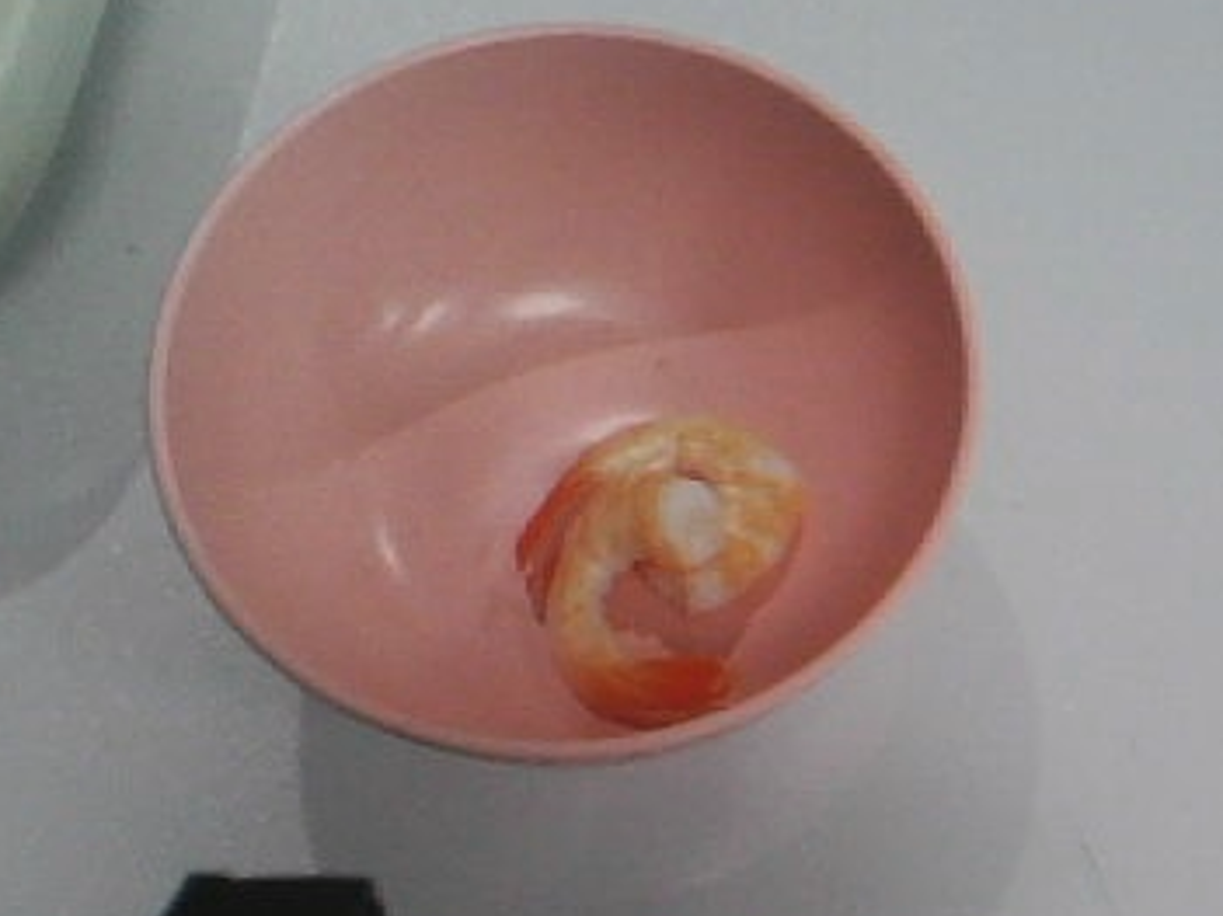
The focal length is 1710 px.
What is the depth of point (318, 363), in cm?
31.5
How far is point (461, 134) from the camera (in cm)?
31.3
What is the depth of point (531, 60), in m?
0.309
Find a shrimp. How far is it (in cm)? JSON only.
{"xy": [688, 503], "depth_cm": 30.6}
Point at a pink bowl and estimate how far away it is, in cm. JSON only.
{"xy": [527, 242], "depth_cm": 33.1}
